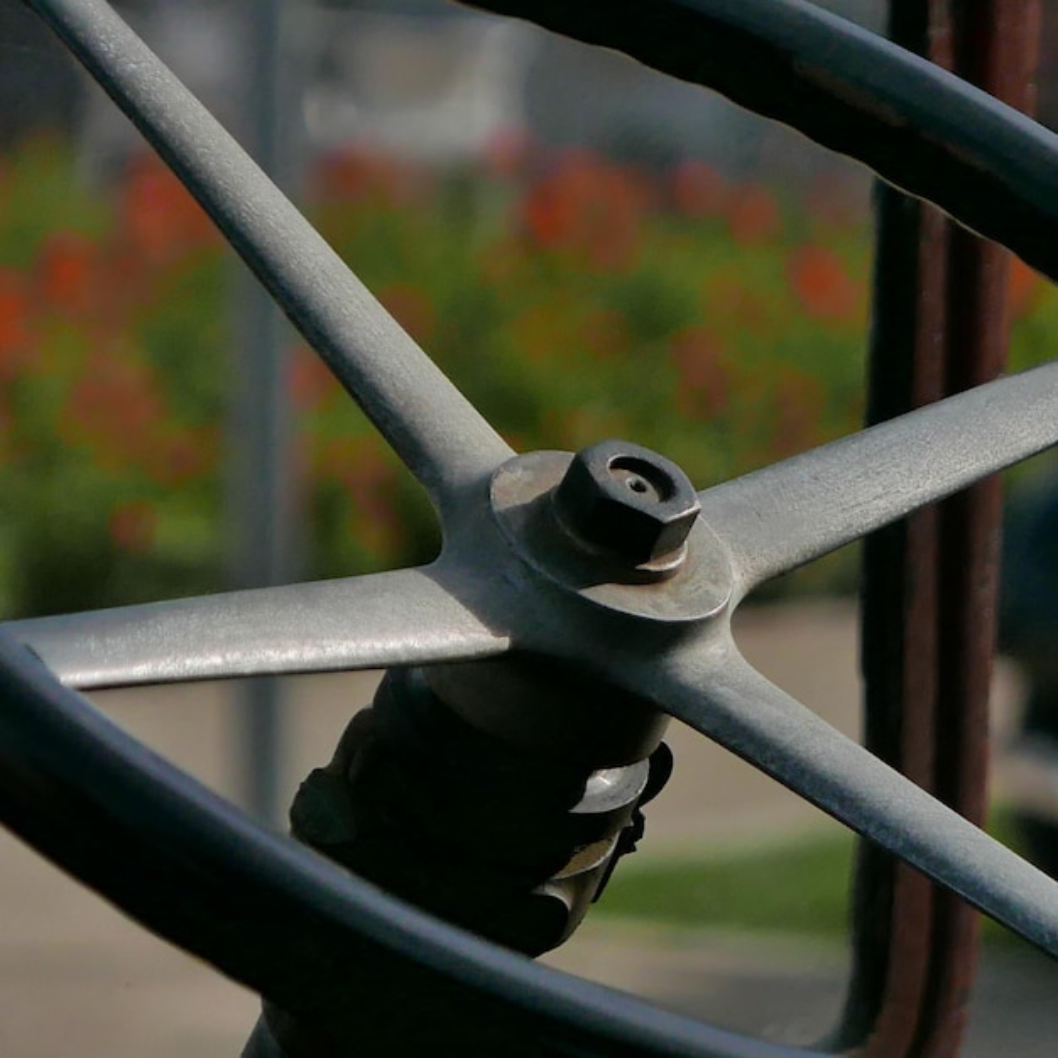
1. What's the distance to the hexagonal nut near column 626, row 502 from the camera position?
It's roughly 829 millimetres from the lens.
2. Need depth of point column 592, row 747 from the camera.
828 millimetres, roughly.
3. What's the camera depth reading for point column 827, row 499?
Approximately 860 millimetres.
